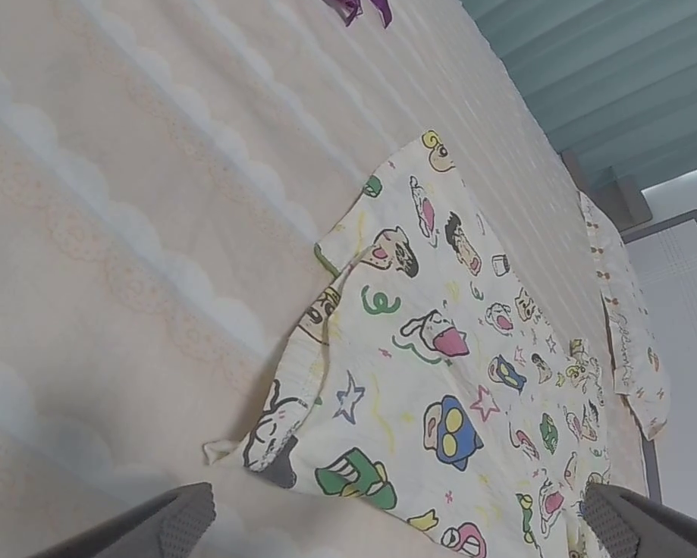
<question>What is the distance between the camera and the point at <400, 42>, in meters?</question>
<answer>Approximately 0.460 meters.</answer>
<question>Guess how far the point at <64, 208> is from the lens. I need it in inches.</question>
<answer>The point at <64, 208> sits about 5.1 inches away.</answer>
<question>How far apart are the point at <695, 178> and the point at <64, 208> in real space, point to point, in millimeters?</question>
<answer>roughly 2151 millimeters</answer>
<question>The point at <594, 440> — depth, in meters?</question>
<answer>0.471 meters, roughly.</answer>
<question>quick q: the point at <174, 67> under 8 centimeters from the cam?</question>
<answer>No.</answer>
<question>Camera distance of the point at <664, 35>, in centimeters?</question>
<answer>About 107.0 centimeters from the camera.</answer>
